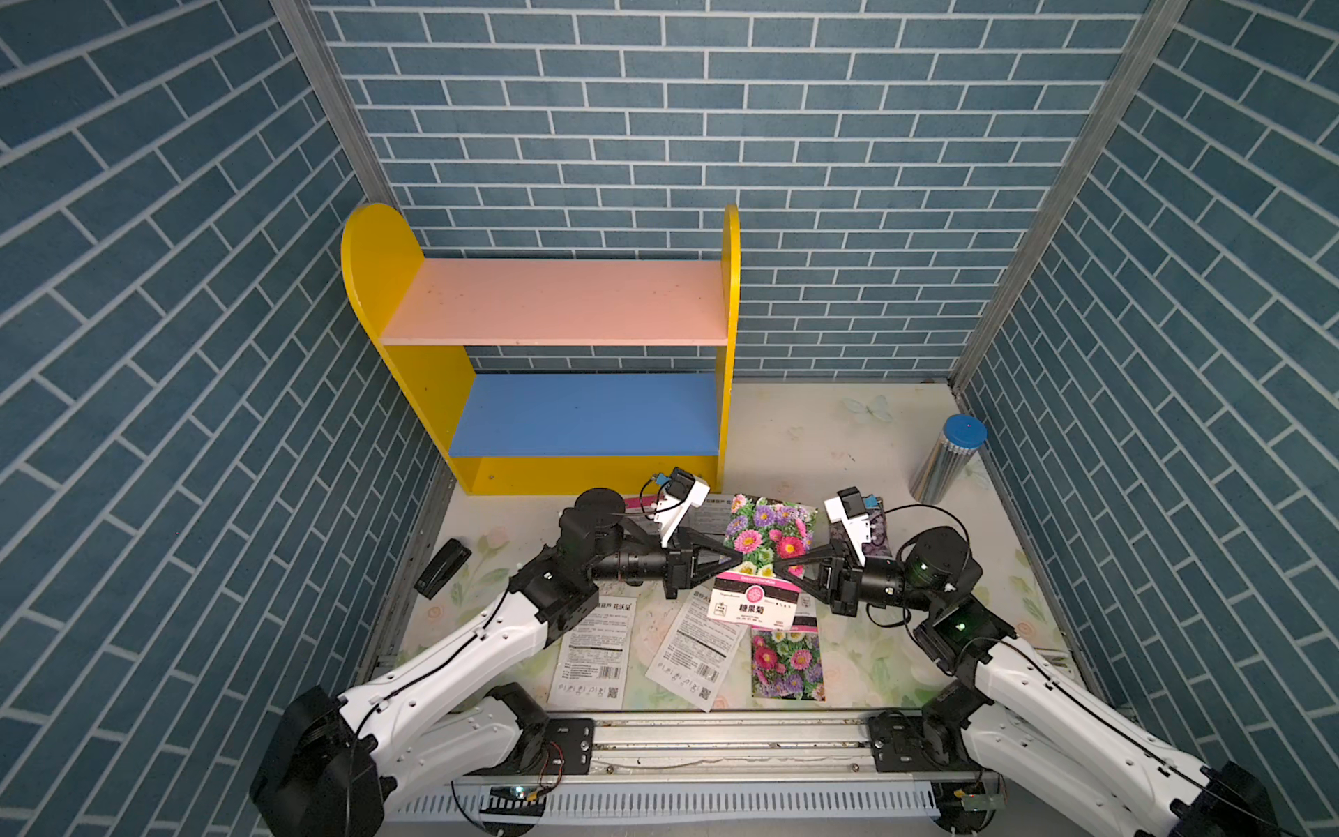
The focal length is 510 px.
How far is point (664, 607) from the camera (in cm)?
88.8
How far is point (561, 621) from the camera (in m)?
0.560
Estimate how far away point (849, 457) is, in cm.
109.9
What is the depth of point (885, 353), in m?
1.221
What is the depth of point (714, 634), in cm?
85.8
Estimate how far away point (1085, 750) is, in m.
0.480
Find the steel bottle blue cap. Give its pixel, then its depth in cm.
(950, 452), 90.1 cm
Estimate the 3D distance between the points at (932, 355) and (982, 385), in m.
0.129
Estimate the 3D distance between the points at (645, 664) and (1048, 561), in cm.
77.5
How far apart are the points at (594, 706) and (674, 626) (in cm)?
17.0
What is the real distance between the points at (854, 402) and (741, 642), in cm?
62.2
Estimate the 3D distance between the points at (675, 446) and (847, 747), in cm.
53.8
